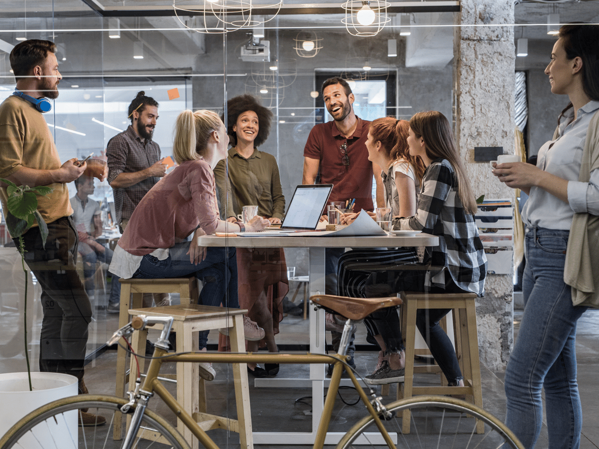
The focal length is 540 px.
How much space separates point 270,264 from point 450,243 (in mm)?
796

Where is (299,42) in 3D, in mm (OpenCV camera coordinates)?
(0, -911, 2699)

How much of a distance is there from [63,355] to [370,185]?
164cm

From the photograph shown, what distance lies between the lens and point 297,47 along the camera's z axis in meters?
2.70

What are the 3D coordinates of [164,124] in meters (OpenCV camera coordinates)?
(-0.56, -0.42, 2.26)

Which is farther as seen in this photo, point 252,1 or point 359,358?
point 252,1

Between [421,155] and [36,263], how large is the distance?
1.84 meters

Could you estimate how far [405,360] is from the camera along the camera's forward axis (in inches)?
90.8

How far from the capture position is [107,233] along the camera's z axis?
2369 millimetres

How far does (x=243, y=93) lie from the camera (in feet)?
8.28

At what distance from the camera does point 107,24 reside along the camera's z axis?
7.75ft

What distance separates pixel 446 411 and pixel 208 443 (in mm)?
692

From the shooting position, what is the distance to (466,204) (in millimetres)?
2396

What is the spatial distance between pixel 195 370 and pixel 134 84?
1.23 m

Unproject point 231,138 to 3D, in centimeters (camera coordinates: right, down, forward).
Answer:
(-29, -36, 229)

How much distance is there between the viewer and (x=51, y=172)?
2401mm

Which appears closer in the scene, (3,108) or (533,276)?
(533,276)

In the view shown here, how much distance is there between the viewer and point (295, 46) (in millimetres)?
2698

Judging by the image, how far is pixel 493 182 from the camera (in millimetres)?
2603

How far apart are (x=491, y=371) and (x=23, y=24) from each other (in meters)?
2.73

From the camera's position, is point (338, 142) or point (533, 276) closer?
point (533, 276)
